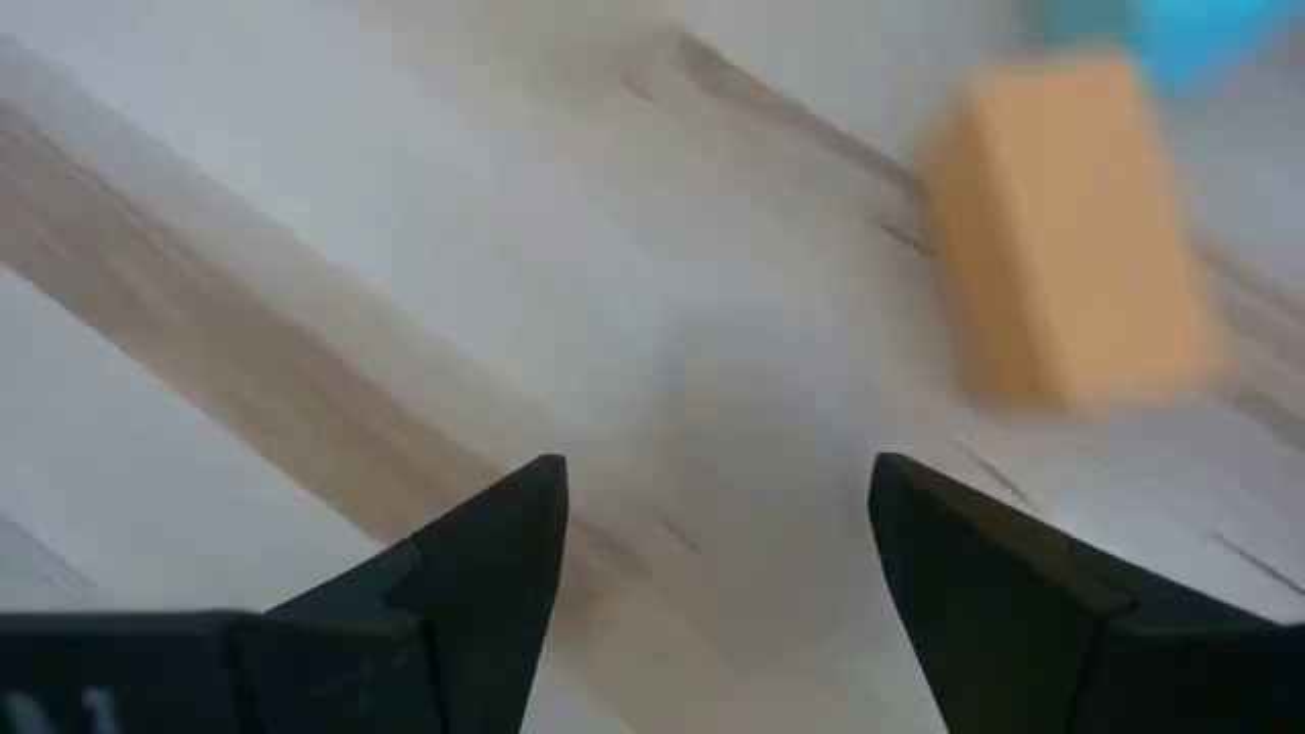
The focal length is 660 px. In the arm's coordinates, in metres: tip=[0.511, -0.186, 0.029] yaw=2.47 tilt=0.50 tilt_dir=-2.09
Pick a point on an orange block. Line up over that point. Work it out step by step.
Orange block: at (1085, 317)
Spot straight below the gripper: (721, 479)
Error right in the image: about 0.059 m
Error up in the image: about 0.028 m
Image right, in the arm's axes = (cos(yaw), sin(yaw)) = (cos(2.47), sin(2.47)) = (-0.783, 0.622)
Image up, in the arm's axes = (-sin(yaw), cos(yaw)) = (-0.622, -0.783)
Move = error right * image right + error up * image up = 0.059 * (-0.783, 0.622) + 0.028 * (-0.622, -0.783) = (-0.064, 0.015) m
New position = tip + move = (0.511, -0.186) + (-0.064, 0.015) = (0.447, -0.171) m
Distance to move = sqrt((-0.064)^2 + 0.015^2) = 0.066 m
Lined up before moving (within 0.02 m)? 0.066 >= 0.02, so no
